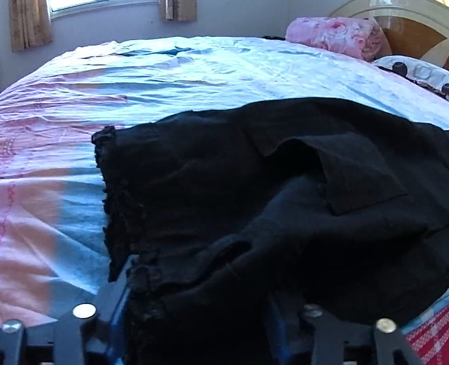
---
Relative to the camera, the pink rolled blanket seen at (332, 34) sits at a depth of 1.21 m.
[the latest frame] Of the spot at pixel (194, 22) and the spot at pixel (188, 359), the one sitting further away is the spot at pixel (194, 22).
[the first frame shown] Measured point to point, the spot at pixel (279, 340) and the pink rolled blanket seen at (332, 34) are 1.57 m apart.
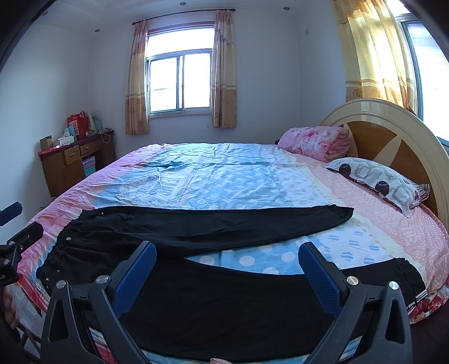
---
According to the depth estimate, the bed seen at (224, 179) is 0.73 m from the camera.
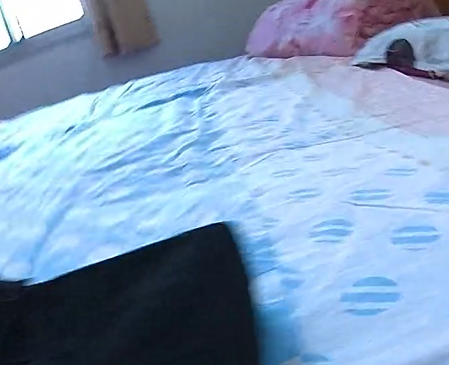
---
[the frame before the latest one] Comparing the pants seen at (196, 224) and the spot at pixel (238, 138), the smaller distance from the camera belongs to the pants seen at (196, 224).
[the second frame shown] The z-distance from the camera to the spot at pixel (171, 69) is 1.95 m.
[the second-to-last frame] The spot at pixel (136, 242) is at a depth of 0.34 m.
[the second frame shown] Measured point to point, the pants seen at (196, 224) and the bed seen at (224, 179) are 0.32 m apart.
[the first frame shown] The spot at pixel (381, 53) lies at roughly 1.30 m from the camera.
